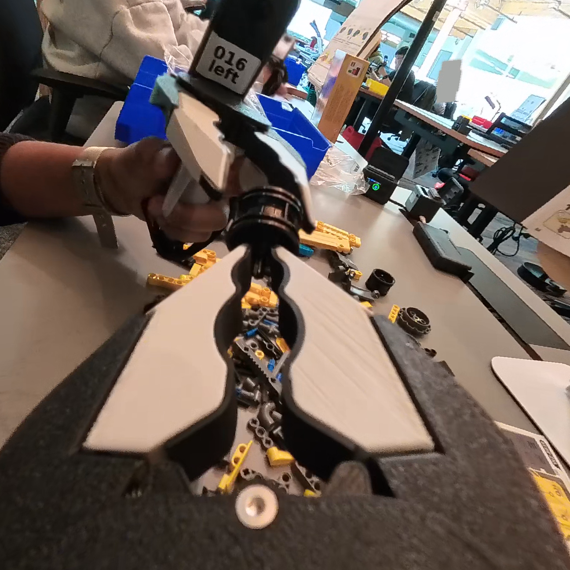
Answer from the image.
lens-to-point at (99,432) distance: 6.5 cm
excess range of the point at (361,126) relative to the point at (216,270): 413.7 cm
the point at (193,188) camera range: 24.2 cm
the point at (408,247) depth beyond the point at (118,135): 15.9 cm
